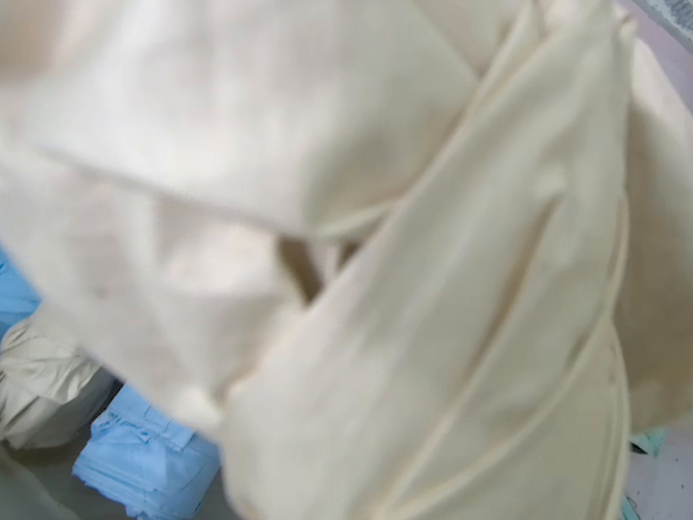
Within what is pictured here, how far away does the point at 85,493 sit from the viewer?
284 mm

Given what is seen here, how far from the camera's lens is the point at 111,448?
25.3 centimetres

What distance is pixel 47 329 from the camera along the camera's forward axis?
27.3 centimetres

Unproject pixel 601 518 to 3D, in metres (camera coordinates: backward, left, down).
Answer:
(-0.056, -0.032, 0.031)

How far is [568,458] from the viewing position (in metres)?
0.05

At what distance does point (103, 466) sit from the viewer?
250 millimetres

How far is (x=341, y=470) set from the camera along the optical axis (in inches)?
2.01

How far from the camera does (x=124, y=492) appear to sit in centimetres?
24.5

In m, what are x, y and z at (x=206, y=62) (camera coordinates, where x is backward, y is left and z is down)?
(-0.045, 0.013, -0.018)

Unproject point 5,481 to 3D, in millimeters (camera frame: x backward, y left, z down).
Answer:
(-286, 166, 101)

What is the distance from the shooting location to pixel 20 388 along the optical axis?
0.27m

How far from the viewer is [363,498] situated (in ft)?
0.17
